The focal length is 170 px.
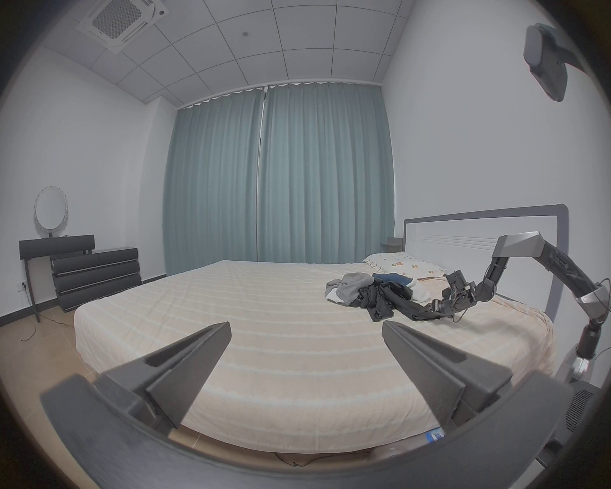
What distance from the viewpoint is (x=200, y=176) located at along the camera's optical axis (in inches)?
78.61

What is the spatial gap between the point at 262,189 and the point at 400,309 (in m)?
1.893

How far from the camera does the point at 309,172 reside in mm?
1898

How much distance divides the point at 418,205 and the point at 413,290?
105.1cm

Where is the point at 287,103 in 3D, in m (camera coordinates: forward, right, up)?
(1.837, -0.233, 1.917)

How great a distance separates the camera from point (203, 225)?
6.714 feet

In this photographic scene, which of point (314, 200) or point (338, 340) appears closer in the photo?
point (338, 340)

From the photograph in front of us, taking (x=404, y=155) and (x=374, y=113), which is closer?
(x=404, y=155)

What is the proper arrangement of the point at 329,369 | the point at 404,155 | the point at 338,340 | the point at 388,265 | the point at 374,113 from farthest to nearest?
the point at 374,113, the point at 404,155, the point at 388,265, the point at 338,340, the point at 329,369

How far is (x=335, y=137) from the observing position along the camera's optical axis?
6.044 ft

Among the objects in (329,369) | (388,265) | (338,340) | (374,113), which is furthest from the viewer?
(374,113)

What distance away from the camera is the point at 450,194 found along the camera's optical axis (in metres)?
0.911

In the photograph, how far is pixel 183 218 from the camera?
81.29 inches

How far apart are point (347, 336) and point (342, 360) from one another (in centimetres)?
11.4

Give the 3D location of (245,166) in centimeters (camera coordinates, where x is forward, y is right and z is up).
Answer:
(194.3, -76.5, 100.6)

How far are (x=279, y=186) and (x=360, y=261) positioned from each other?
1347mm

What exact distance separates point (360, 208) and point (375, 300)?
1.470 metres

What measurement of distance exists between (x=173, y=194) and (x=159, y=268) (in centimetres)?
117.6

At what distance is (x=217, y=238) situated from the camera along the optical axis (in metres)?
2.043

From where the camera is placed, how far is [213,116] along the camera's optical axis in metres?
1.914

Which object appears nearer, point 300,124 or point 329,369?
point 329,369

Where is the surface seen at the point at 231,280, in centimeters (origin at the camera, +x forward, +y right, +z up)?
(100.7, -47.9, -24.0)

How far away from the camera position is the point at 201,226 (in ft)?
6.726
